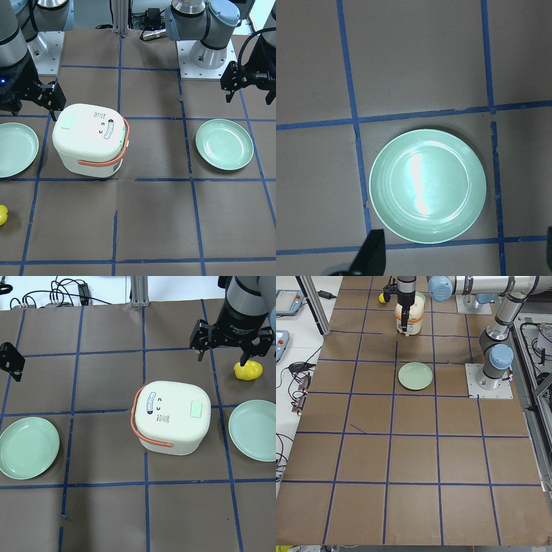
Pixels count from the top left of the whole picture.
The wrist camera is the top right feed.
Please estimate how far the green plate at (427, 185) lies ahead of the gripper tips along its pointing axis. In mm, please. about 316 millimeters
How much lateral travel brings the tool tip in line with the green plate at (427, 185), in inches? left: 1.6 inches
